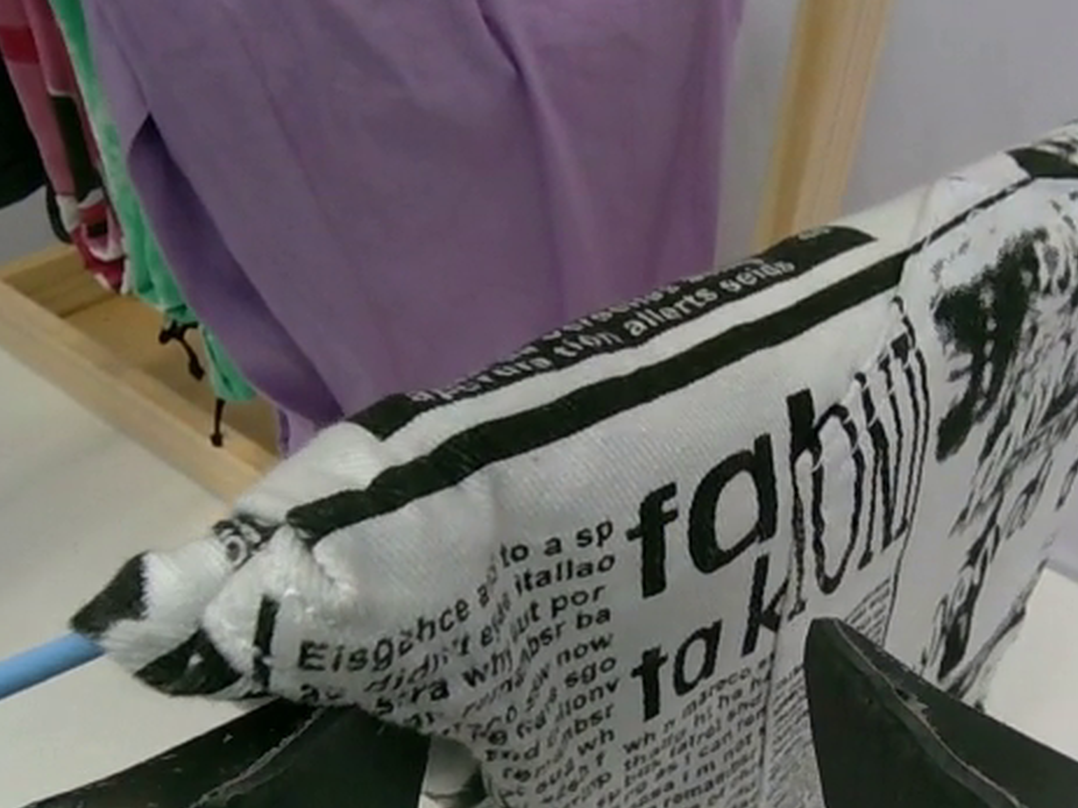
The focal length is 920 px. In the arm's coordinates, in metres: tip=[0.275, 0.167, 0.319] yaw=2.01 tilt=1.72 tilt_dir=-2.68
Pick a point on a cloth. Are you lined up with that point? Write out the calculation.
Cloth: pixel (562, 564)
Going straight down, the gripper lands at: (619, 643)
Gap right in the image ≈ -0.011 m
Gap up in the image ≈ -0.014 m, ignoring height (the point only appears above the landing spot because of the viewpoint)
Image right, in the arm's axes = (cos(yaw), sin(yaw)) = (cos(2.01), sin(2.01)) = (-0.425, 0.905)
Image up, in the arm's axes = (-sin(yaw), cos(yaw)) = (-0.905, -0.425)
Move = gap right * image right + gap up * image up = -0.011 * (-0.425, 0.905) + (-0.014) * (-0.905, -0.425) = (0.017, -0.004) m
Goal = tip + move = (0.275, 0.167) + (0.017, -0.004) = (0.292, 0.163) m
Length of the move = sqrt(0.017^2 + (-0.004)^2) = 0.017 m
Lined up (within 0.02 m)? 0.017 < 0.02, so yes
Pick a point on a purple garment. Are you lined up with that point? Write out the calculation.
Purple garment: pixel (406, 161)
Going straight down, the gripper lands at: (619, 643)
Gap right in the image ≈ -0.078 m
Gap up in the image ≈ 0.230 m
Image right, in the arm's axes = (cos(yaw), sin(yaw)) = (cos(2.01), sin(2.01)) = (-0.425, 0.905)
Image up, in the arm's axes = (-sin(yaw), cos(yaw)) = (-0.905, -0.425)
Move = gap right * image right + gap up * image up = -0.078 * (-0.425, 0.905) + 0.230 * (-0.905, -0.425) = (-0.175, -0.168) m
Goal = tip + move = (0.275, 0.167) + (-0.175, -0.168) = (0.100, -0.001) m
Length of the move = sqrt((-0.175)^2 + (-0.168)^2) = 0.243 m
Lined up (within 0.02 m)? 0.243 >= 0.02, so no
